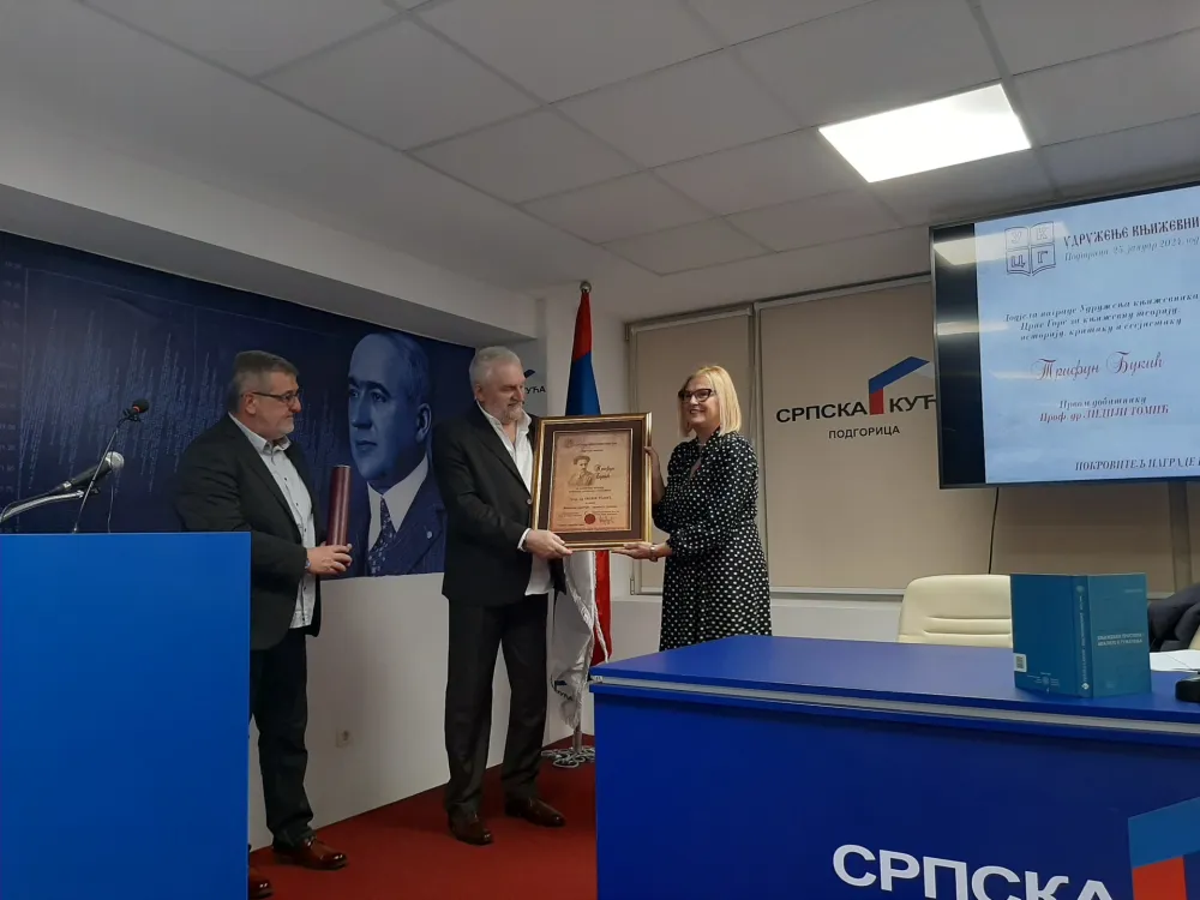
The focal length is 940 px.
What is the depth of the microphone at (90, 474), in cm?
218.0
